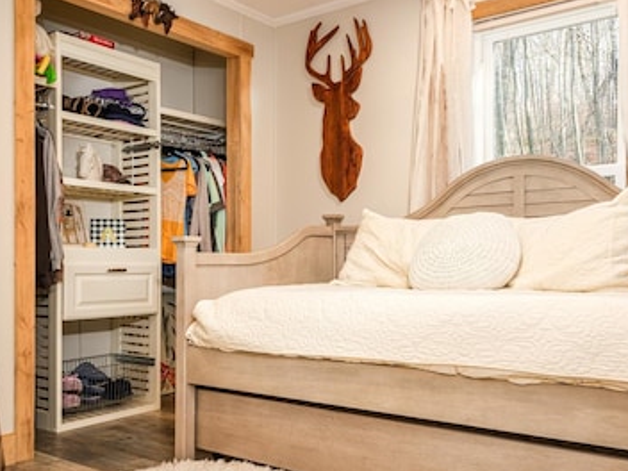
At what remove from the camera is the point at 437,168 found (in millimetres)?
3052

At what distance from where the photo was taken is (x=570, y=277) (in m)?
1.99

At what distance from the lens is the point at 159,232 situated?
11.4ft

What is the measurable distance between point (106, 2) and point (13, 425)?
1909 mm

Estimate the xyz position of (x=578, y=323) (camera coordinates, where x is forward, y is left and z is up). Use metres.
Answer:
(1.46, -0.64, -0.21)

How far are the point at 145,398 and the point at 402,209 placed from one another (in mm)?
1720

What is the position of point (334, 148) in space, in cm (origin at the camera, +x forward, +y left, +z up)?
(357, -12, 48)

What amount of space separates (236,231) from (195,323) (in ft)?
4.75

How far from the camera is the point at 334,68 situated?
364 centimetres

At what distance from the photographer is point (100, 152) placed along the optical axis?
3.61 meters

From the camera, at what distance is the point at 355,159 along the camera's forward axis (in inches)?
136

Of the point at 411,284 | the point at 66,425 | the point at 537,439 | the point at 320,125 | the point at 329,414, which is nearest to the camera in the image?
the point at 537,439

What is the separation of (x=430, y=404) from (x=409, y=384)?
8cm

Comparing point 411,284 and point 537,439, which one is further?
point 411,284

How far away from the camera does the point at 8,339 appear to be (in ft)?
8.46

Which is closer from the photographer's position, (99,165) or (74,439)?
(74,439)

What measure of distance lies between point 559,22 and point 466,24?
0.43 m

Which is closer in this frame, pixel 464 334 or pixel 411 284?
pixel 464 334

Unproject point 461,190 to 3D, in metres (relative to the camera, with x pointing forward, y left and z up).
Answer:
(2.80, -0.67, 0.20)

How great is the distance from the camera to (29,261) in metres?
2.63

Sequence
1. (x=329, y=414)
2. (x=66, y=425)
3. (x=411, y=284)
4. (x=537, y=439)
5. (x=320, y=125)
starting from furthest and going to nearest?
1. (x=320, y=125)
2. (x=66, y=425)
3. (x=411, y=284)
4. (x=329, y=414)
5. (x=537, y=439)

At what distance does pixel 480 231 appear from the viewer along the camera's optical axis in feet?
7.63

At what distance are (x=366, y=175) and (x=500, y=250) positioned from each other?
4.38ft
